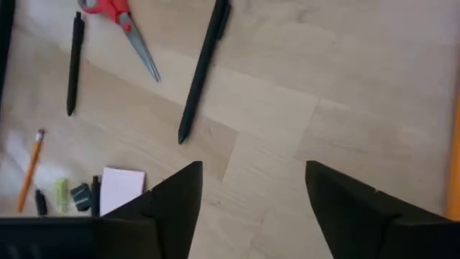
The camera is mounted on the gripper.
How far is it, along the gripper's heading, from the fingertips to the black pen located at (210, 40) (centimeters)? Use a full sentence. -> The fingertips would draw level with the black pen located at (210, 40) after a forward move of 12.5 centimeters.
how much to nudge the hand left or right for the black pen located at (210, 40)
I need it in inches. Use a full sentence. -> The lateral offset of the black pen located at (210, 40) from the gripper fingertips is 1.2 inches left.
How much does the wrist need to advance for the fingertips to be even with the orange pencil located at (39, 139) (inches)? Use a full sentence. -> The approach depth from the fingertips to the orange pencil located at (39, 139) is about 10.5 inches.
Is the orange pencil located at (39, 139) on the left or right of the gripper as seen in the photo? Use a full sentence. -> From the hand's current position, the orange pencil located at (39, 139) is to the left.
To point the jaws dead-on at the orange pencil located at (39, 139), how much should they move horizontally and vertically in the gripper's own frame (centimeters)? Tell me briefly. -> It's 33.9 centimeters left and 9.6 centimeters down.
